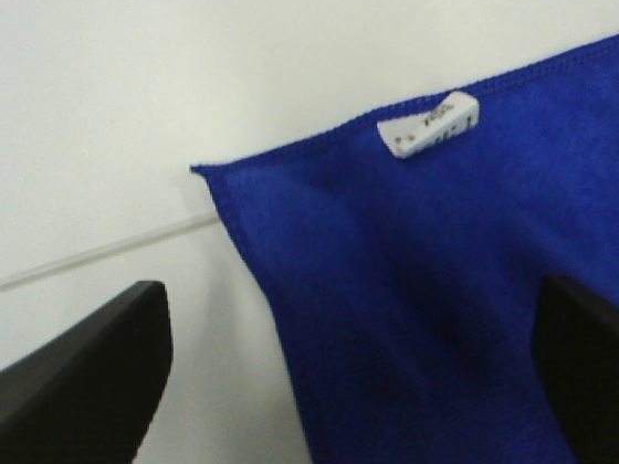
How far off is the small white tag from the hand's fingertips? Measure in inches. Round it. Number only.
3
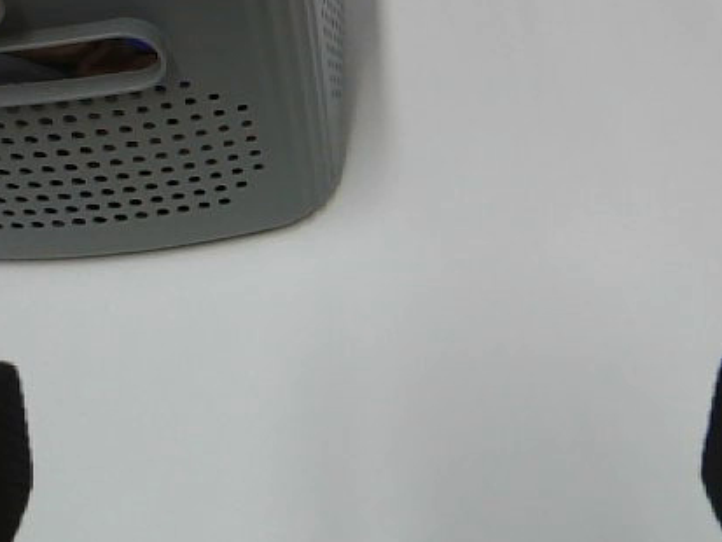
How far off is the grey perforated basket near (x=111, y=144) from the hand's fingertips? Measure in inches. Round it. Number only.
11
